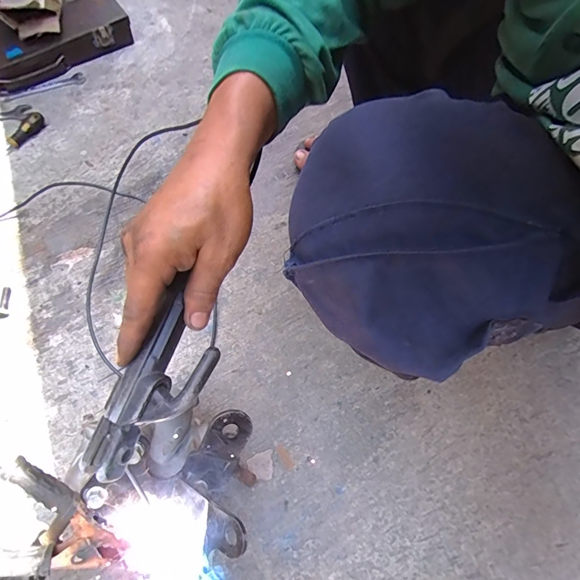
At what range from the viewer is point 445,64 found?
425 mm

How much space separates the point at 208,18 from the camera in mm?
867

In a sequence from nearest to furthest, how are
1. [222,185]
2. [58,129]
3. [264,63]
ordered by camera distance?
[222,185] < [264,63] < [58,129]

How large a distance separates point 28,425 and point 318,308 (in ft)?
1.545

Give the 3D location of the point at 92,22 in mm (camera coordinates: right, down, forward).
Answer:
(-403, -542, 764)

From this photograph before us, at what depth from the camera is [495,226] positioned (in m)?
0.202

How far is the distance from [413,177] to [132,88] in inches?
30.00

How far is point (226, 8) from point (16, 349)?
870mm

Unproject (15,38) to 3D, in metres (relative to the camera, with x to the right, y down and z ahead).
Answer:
(-0.542, -0.493, 0.723)

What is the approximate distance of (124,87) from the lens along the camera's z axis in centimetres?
75.6

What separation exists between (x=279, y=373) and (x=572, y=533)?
0.408 meters

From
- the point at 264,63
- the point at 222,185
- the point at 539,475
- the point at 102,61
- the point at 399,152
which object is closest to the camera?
the point at 399,152

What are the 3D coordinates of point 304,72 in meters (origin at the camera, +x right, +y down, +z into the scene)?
(0.010, -0.164, 0.300)

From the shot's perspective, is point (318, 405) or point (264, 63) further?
point (318, 405)

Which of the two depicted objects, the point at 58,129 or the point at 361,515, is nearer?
the point at 361,515

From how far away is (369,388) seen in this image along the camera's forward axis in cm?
52.6

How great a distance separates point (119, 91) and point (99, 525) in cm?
77.1

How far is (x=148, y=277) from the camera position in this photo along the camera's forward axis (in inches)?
9.13

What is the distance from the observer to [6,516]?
421 mm

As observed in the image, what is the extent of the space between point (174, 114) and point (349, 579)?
2.591 ft

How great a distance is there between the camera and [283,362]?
20.84 inches

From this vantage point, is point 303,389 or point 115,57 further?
point 115,57

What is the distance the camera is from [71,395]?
1.601ft
